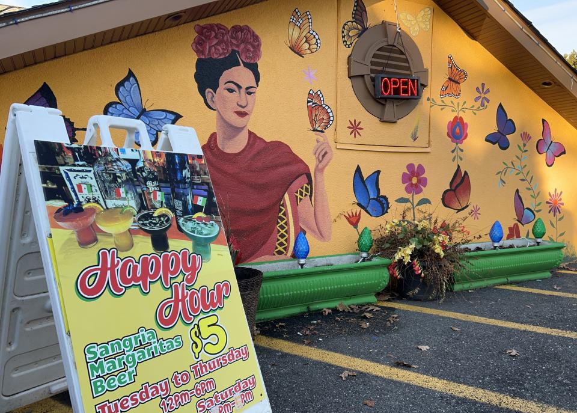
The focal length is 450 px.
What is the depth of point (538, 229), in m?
6.676
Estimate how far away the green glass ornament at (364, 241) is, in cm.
528.1
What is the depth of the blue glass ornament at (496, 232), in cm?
624.6
